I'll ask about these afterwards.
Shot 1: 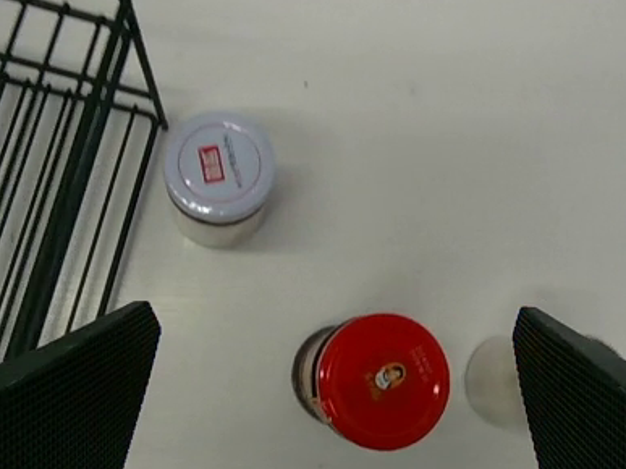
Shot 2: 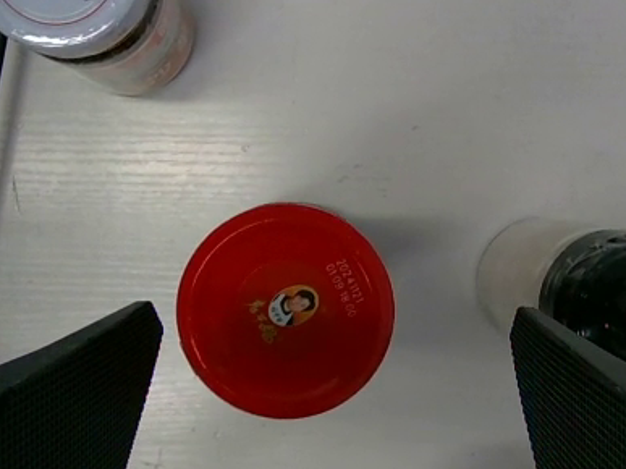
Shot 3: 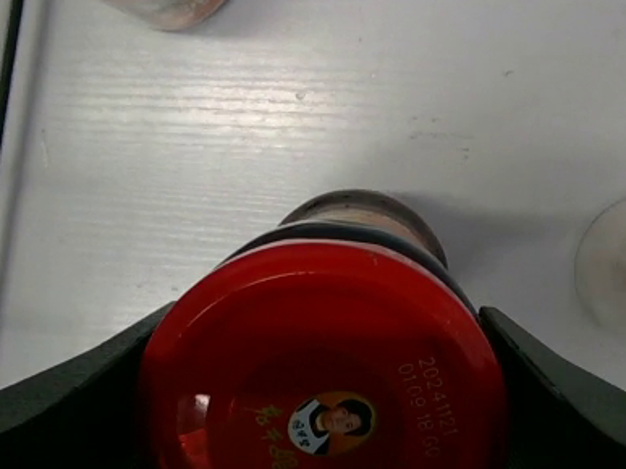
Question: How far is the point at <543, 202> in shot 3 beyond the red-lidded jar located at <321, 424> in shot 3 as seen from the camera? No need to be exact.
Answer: 0.15 m.

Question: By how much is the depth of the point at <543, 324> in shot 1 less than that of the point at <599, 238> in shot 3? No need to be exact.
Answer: 0.11 m.

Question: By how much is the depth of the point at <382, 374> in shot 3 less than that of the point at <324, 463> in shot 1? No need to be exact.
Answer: 0.32 m.

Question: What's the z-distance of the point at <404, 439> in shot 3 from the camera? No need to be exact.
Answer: 0.10 m.

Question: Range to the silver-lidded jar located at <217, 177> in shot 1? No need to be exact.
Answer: 0.35 m.

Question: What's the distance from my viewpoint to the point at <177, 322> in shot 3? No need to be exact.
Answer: 0.11 m.

